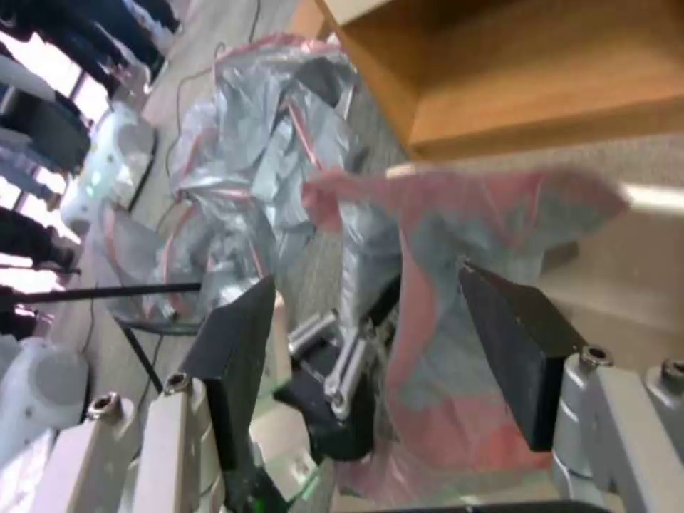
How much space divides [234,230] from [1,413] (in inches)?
39.01

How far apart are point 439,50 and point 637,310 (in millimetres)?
427

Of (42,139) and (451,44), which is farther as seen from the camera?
(42,139)

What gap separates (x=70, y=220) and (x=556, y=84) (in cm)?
195.9

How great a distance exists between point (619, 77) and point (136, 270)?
3.964 ft

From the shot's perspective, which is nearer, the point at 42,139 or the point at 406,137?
the point at 406,137

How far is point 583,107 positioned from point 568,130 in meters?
0.06

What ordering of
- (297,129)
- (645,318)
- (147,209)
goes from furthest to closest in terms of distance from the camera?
(147,209) > (297,129) > (645,318)

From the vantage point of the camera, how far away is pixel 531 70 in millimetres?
500

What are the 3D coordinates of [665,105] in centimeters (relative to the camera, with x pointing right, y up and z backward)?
(37.8, 13.3, -40.6)

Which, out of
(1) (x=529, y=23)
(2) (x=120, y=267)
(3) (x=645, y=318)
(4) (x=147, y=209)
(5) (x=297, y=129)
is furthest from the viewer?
(4) (x=147, y=209)

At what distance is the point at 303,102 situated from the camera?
741mm

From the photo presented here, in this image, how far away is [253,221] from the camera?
2.691 ft

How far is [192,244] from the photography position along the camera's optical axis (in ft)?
2.90

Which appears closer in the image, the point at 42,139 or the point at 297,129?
the point at 297,129

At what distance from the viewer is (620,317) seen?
40.4 centimetres

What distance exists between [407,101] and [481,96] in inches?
4.93

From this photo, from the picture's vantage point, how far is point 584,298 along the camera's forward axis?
1.417 ft

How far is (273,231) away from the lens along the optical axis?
819 millimetres

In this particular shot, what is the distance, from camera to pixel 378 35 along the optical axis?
53.9 centimetres

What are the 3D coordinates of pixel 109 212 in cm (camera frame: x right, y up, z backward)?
(-74.3, 10.3, -109.1)

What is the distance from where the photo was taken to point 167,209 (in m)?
1.49

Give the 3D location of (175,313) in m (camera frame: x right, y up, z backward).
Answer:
(-0.453, -0.117, -0.932)
